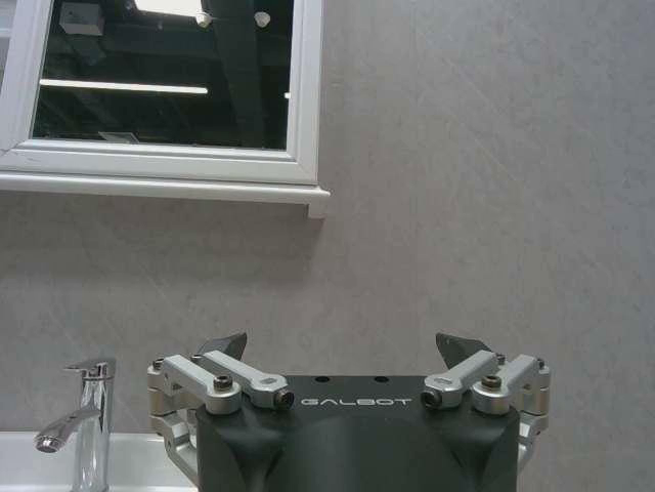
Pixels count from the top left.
In camera coordinates, the surface at (383, 65) has a depth of 77 cm.
Measured from the camera, the surface at (271, 260) is 69 cm away.
The z-distance from the camera to the surface at (647, 232) is 74 cm.
Out of the surface at (224, 246) and the surface at (585, 21), the one further from the camera is the surface at (585, 21).
Measured from the camera, the surface at (339, 29) is 77 cm away.
The estimated depth of the surface at (299, 107) from the camera is 62 cm.
